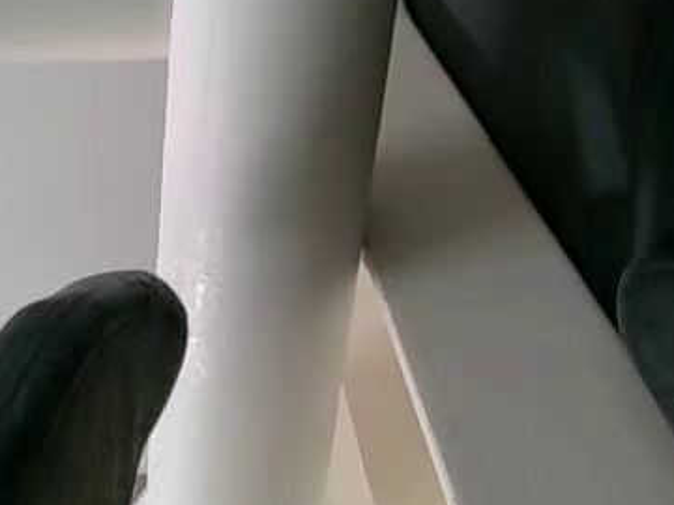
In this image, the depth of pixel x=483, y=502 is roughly 0.094 metres.
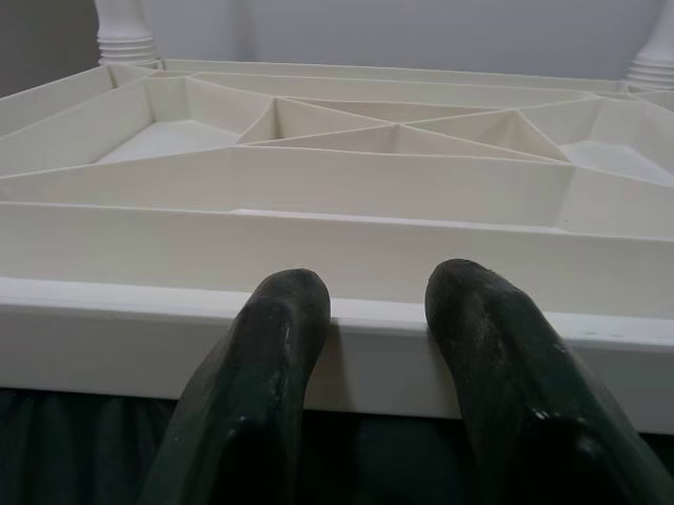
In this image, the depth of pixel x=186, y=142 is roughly 0.322 metres.
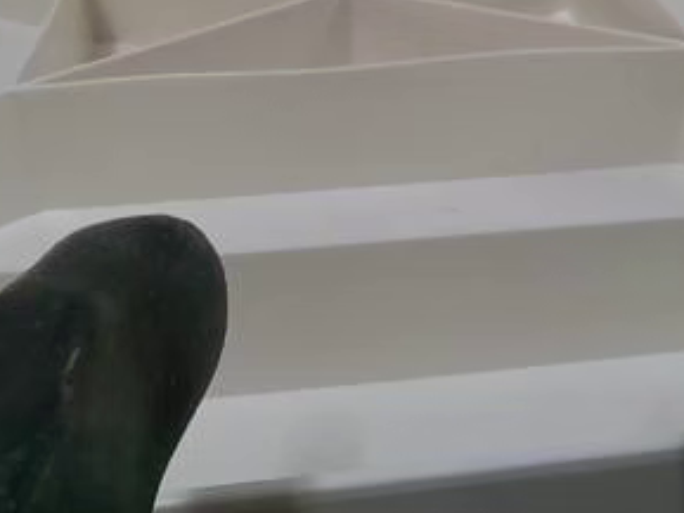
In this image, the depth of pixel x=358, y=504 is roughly 0.133 metres.
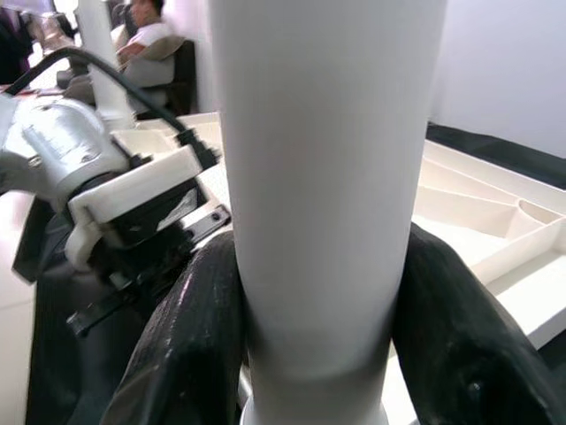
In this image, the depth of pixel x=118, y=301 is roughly 0.191 metres.
